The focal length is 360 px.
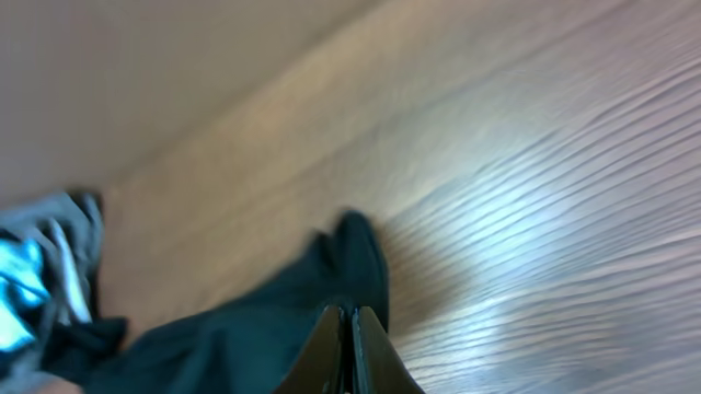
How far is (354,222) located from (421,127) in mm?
128

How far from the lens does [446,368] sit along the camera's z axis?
32.9cm

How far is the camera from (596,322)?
0.287m

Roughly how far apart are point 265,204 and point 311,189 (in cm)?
7.1

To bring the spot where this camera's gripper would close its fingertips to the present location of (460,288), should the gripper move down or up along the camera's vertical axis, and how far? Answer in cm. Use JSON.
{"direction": "down", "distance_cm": 5.4}

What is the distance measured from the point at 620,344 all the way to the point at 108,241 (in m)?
0.696

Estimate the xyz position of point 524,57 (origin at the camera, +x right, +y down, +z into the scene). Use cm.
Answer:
(17.9, -14.0, 35.7)

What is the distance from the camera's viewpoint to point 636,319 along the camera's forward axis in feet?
0.907

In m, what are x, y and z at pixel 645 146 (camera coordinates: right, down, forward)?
(0.252, -0.042, 0.297)

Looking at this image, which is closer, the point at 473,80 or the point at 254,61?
the point at 473,80

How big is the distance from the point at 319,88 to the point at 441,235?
249mm

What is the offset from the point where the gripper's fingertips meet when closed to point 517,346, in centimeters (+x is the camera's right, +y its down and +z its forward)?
(14.9, 9.7, 21.3)

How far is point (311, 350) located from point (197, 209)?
1.630ft

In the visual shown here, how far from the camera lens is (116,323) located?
53.8 cm

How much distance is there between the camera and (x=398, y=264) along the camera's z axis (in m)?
0.370

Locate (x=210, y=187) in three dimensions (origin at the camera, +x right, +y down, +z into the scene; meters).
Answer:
(-0.198, -0.011, 0.514)

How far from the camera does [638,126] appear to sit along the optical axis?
0.992 feet

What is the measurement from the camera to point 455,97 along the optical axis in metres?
0.380

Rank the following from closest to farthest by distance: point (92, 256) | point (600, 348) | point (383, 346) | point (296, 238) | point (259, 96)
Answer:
1. point (383, 346)
2. point (600, 348)
3. point (296, 238)
4. point (259, 96)
5. point (92, 256)

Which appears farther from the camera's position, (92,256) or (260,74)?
(92,256)

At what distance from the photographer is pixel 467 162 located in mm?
360

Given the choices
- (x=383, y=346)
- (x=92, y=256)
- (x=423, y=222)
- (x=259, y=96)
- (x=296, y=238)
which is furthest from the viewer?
(x=92, y=256)

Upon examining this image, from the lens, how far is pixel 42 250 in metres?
0.553

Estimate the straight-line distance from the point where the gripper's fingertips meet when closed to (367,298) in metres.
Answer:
0.286

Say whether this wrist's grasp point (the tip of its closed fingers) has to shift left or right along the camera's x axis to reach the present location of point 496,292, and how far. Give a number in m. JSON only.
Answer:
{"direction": "right", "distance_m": 0.137}

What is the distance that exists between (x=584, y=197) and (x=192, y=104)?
49.0cm
